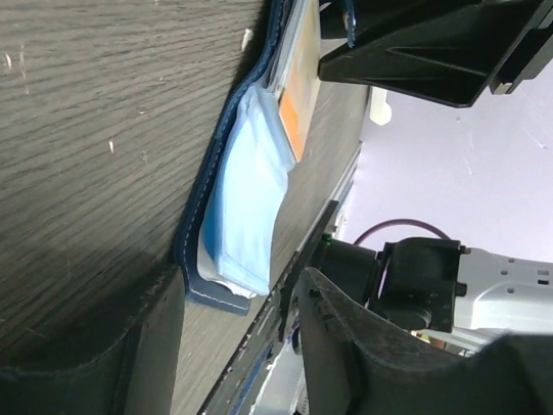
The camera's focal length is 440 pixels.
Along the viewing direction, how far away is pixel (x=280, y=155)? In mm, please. 207
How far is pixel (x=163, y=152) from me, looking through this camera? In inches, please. 5.1
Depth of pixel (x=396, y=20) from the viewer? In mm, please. 212
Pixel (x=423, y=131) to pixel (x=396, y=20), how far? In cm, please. 51.3
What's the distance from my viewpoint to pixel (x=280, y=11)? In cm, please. 17.5
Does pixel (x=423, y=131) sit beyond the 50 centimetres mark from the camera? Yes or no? Yes
